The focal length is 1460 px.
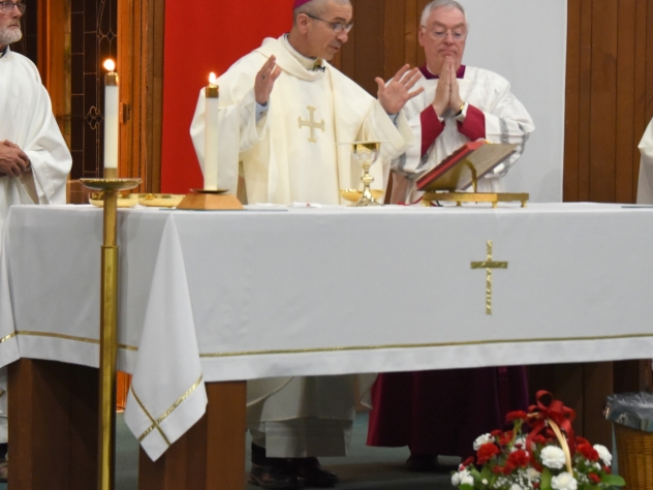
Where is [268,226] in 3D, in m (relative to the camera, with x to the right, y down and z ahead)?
(-0.16, -0.05, 3.96)

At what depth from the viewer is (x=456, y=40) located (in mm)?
5942

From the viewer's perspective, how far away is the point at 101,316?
388 cm

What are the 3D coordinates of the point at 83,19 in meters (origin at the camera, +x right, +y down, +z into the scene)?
(-1.42, -1.32, 8.49)

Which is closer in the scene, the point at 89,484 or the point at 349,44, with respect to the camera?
the point at 89,484

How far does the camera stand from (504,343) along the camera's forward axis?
436cm

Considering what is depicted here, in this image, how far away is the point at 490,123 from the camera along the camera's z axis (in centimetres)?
608

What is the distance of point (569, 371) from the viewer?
5321mm

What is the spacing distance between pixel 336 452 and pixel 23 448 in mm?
1236

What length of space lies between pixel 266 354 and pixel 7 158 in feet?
5.50

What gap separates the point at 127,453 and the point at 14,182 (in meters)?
1.20

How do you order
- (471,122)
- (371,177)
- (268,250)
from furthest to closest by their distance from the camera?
1. (471,122)
2. (371,177)
3. (268,250)

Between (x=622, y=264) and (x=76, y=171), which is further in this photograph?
(x=76, y=171)

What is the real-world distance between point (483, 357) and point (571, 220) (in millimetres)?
518

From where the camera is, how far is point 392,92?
16.9ft

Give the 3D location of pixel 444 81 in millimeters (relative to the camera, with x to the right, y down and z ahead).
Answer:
(467, -647, 5758)

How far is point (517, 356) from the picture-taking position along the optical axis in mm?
4384

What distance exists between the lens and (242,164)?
17.6 ft

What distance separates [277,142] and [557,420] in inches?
63.2

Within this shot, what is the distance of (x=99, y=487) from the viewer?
392 centimetres

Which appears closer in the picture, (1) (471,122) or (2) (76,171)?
(1) (471,122)

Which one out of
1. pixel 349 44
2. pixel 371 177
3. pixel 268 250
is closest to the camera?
pixel 268 250

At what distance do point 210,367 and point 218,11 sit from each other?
3.28 m
